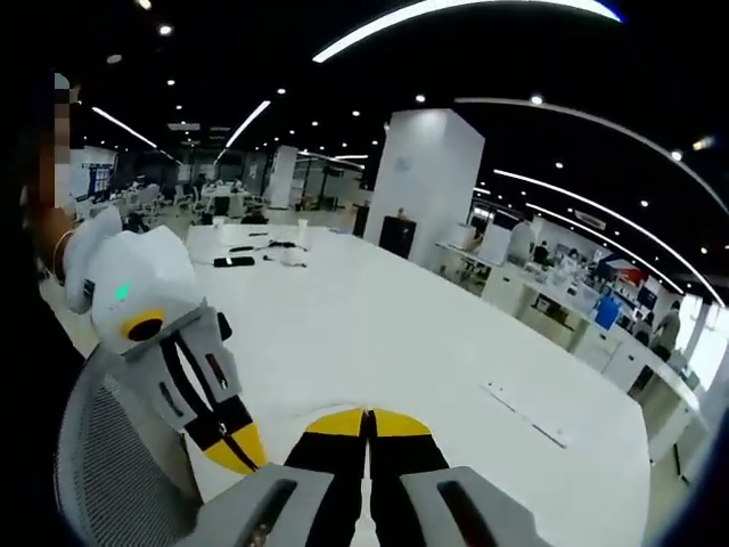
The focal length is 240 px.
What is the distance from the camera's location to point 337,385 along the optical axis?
422 mm

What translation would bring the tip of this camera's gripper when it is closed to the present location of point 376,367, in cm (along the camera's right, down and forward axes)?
(1.2, 10.0, 36.7)

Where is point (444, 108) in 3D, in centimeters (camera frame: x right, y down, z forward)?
(96.8, -226.5, 217.5)

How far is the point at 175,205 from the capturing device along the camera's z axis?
4261 mm

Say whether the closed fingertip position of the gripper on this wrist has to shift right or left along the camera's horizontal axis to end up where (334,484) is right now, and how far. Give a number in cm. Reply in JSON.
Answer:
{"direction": "left", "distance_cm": 2.0}

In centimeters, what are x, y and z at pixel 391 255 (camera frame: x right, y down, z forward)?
(15.8, -23.4, 145.5)

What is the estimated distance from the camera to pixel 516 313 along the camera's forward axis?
2.303m

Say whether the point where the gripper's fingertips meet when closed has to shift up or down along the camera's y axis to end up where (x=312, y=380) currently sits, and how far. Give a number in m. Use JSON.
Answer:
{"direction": "down", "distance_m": 0.104}

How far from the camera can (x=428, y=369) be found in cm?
52.2

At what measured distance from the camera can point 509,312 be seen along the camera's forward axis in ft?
7.062

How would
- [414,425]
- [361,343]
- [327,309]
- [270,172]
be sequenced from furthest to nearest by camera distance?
1. [270,172]
2. [327,309]
3. [361,343]
4. [414,425]

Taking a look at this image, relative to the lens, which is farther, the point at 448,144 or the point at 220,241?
the point at 448,144

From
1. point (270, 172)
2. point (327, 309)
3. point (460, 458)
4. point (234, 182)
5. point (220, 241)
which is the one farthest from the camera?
point (270, 172)

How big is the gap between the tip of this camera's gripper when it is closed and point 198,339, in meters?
0.127

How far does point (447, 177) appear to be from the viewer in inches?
103.73

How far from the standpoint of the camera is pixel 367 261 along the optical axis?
1.210 metres

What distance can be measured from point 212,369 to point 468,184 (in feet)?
11.797

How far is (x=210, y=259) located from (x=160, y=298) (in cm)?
88.1

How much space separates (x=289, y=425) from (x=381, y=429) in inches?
11.77

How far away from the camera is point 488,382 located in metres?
0.511

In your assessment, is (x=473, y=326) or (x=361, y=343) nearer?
(x=361, y=343)

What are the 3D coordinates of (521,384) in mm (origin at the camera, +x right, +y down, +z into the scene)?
(421, 245, 519)

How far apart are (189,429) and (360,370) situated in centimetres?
38.3

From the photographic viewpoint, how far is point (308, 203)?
18.767ft

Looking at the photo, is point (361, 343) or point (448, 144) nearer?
point (361, 343)

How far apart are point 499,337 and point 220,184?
588.3 cm

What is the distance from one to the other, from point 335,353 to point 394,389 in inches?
5.85
